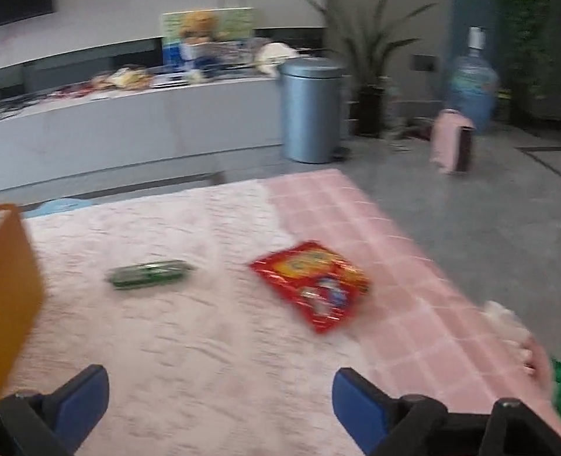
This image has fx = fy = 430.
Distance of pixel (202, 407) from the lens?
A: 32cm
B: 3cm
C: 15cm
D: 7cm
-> A: 32cm
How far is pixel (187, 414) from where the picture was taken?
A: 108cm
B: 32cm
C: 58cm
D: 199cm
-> B: 32cm
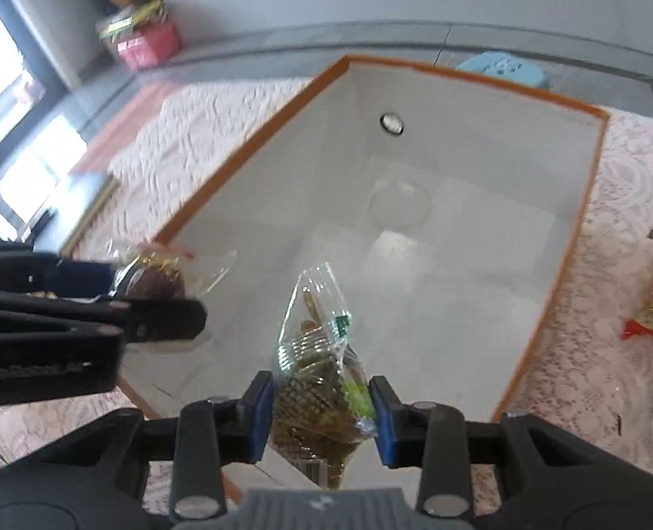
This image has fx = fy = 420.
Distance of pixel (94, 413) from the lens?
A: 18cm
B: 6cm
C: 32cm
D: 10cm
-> C: 32cm
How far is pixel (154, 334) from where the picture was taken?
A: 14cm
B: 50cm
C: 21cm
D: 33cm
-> A: 14cm
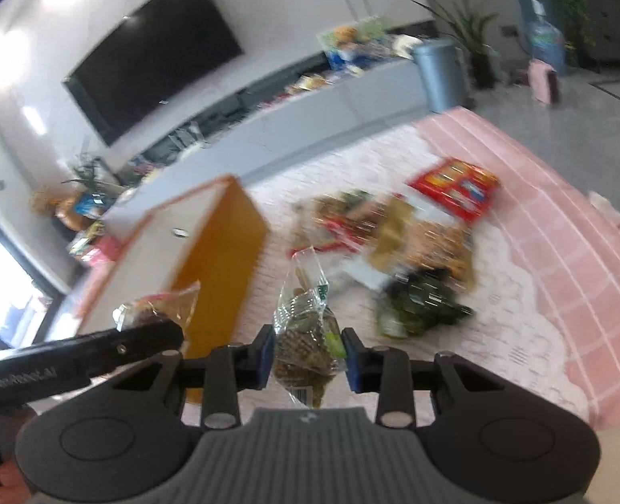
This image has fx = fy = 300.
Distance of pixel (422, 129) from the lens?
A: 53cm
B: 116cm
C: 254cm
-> A: 53cm
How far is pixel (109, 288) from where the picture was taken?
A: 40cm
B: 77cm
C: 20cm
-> A: 40cm
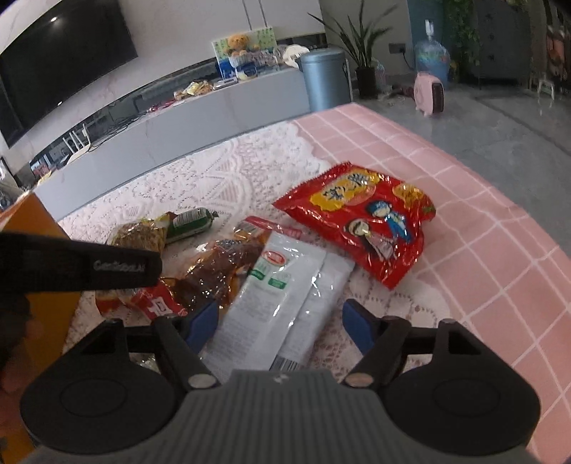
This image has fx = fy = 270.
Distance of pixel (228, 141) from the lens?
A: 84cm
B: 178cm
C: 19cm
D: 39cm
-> D: 39cm
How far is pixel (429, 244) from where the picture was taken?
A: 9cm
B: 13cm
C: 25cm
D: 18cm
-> D: 18cm
